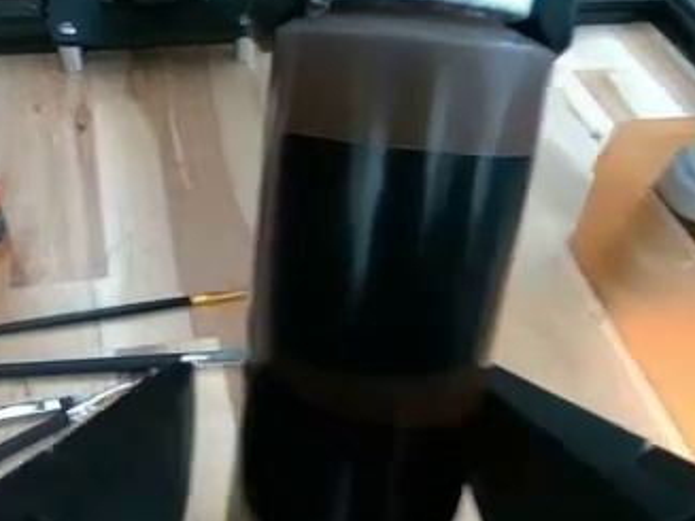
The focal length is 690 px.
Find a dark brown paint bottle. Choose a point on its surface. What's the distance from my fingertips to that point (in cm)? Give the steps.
Where the fingertips would meet: pixel (338, 382), depth ≈ 10.9 cm
Dark brown paint bottle: pixel (396, 266), depth ≈ 7.8 cm
Ahead = object depth - fingertip depth = 7.8 - 10.9 = -3.1 cm
Right of the fingertips ≈ 0.4 cm
Down from the fingertips ≈ -1.8 cm
Total distance = sqrt(ahead^2 + right^2 + down^2) = sqrt((-3.1)^2 + 0.4^2 + (-1.8)^2) = 3.6 cm
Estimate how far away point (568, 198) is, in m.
0.380
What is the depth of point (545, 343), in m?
0.316
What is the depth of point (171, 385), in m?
0.092
